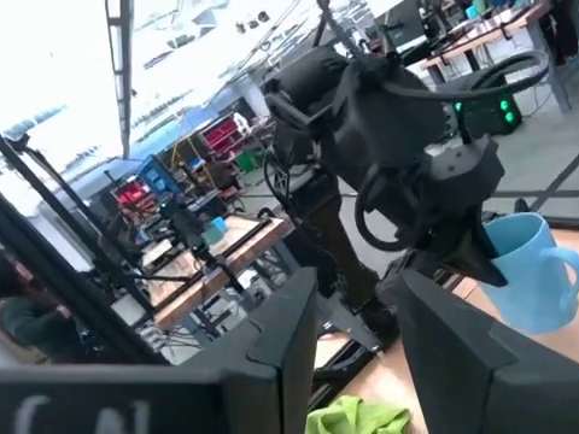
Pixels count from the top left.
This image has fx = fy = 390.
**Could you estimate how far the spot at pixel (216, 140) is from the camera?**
527.4 cm

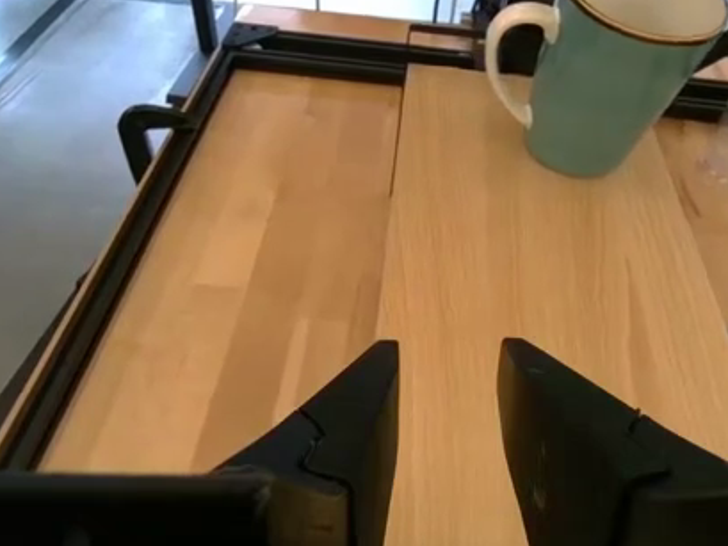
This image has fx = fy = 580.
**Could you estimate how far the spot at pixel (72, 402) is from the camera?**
42.9 cm

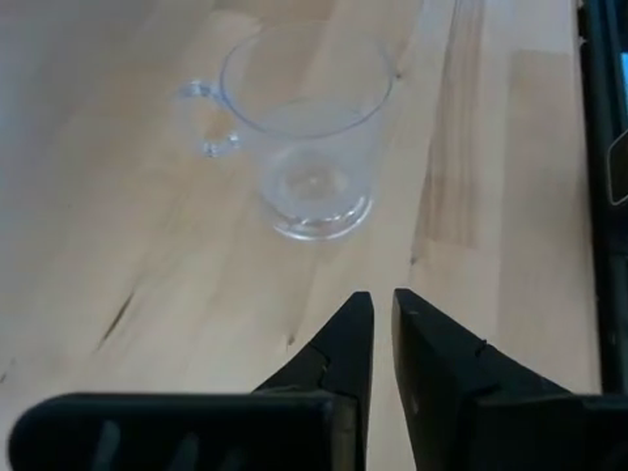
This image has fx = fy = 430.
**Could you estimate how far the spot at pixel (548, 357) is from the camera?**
20.2 cm

